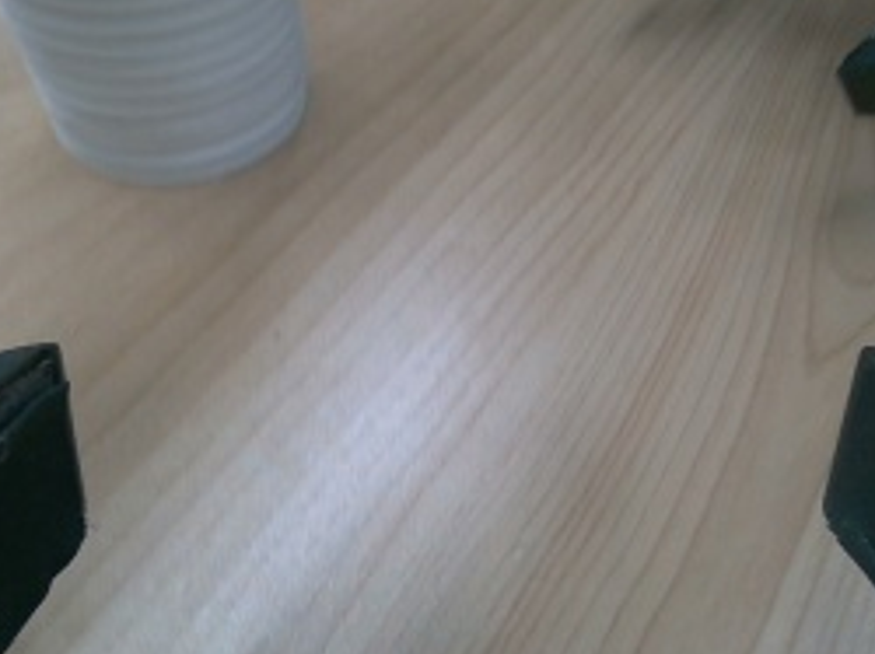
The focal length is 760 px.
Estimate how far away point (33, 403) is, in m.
0.080
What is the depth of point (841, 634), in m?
0.138
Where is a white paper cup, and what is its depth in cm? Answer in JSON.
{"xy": [162, 40], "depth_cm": 16.8}
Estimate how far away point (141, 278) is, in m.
0.183
